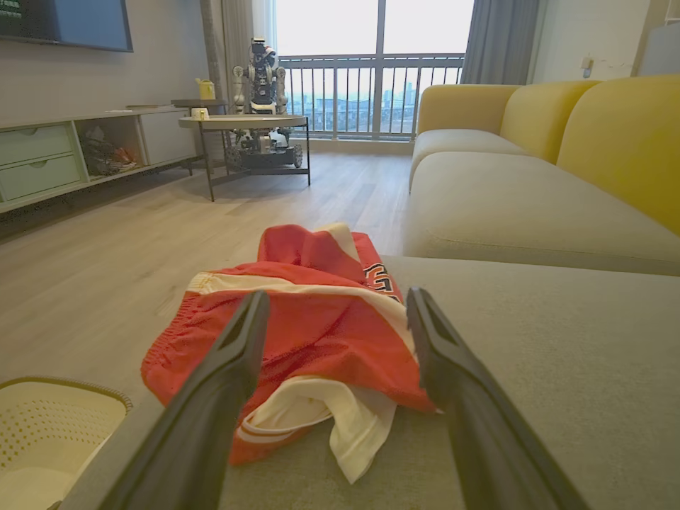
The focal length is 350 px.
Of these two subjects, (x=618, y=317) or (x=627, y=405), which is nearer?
(x=627, y=405)

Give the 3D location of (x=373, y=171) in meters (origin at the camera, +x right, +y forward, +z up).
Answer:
(0.295, 3.055, 0.730)

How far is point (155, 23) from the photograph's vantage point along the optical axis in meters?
2.72

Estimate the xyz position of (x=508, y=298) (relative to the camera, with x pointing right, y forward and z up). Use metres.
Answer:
(0.196, 0.400, -0.051)

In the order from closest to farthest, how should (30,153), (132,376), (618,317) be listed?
1. (618,317)
2. (132,376)
3. (30,153)

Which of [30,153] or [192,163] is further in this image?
[192,163]

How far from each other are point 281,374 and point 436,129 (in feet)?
9.81

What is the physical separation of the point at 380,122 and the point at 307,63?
41.01 inches

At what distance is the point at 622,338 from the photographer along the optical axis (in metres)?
0.33

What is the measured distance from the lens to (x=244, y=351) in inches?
3.15

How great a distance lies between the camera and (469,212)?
0.78 meters

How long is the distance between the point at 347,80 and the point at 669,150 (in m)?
3.57

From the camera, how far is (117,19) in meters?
2.31

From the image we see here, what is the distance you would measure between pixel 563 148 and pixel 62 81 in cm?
277.1

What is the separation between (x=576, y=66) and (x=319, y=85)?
8.520ft

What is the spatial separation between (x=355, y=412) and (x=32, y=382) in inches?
26.60

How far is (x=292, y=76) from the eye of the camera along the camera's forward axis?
402.1 centimetres

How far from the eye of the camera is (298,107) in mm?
4119

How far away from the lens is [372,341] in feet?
0.80

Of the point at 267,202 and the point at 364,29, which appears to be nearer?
the point at 267,202

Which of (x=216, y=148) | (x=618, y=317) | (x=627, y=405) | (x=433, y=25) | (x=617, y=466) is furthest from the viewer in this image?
(x=433, y=25)

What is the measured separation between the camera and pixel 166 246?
152.0 centimetres

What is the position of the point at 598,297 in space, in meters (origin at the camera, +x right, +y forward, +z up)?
(0.303, 0.399, -0.050)
